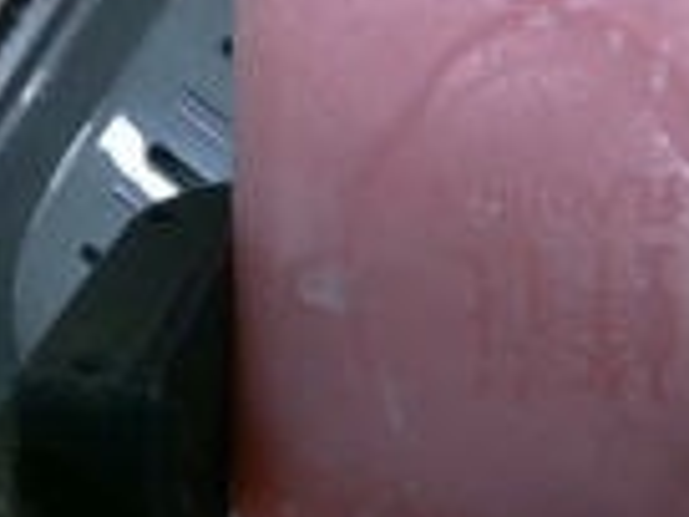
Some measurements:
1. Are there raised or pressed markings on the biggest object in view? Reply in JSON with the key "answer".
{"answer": "yes"}
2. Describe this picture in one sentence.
A blurry close-up shows a pink, soap-like block with an oval outline and lettering on it, next to a dark gripper part and a grey slotted surface.
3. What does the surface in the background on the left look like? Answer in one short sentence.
It is a smooth grey surface with slots in it and a curved rim.
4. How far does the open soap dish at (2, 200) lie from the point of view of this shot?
Around 14.0 cm.
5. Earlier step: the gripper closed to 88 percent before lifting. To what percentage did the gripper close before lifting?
88 percent
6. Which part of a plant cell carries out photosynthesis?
The chloroplast
